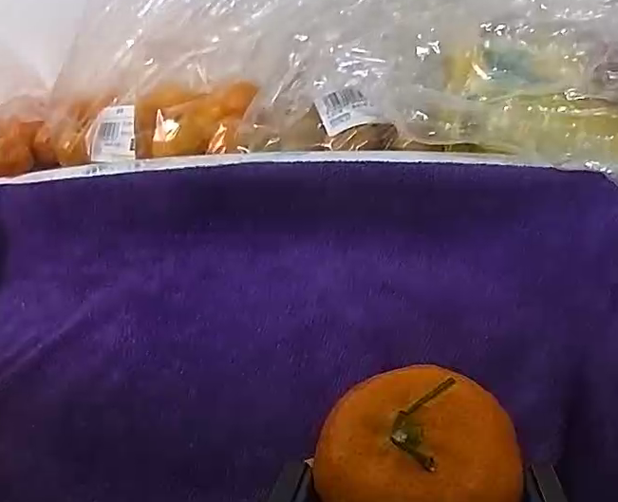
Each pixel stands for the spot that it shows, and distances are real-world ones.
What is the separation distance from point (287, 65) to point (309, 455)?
0.240m

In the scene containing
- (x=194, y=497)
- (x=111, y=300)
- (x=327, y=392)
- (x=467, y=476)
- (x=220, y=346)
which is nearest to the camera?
(x=467, y=476)

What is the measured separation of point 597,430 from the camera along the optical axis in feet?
0.447

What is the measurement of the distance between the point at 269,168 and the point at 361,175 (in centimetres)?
4.1

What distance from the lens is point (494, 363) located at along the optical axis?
17.8cm

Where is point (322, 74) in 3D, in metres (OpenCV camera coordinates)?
(0.005, -0.093, 0.302)

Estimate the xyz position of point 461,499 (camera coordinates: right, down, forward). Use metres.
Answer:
(0.026, 0.043, 0.092)

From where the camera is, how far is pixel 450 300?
0.680ft

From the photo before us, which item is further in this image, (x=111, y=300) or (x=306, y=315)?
(x=111, y=300)

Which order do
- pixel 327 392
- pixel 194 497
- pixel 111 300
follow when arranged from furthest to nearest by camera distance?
pixel 111 300
pixel 327 392
pixel 194 497

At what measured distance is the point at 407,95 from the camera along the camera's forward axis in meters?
0.264

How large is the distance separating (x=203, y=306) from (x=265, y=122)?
122 millimetres

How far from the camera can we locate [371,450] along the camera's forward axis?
0.330ft

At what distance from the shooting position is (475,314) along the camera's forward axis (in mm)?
199

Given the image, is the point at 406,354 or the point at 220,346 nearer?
the point at 406,354

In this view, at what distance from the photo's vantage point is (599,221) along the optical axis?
0.629ft

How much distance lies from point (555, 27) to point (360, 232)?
5.33 inches

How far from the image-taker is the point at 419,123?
0.255m

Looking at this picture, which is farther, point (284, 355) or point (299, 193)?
point (299, 193)

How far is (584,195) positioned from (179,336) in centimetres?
16.2

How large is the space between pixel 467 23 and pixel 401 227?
0.118 m

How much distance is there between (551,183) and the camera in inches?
8.28

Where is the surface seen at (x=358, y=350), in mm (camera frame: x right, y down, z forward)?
(17, 34, 197)
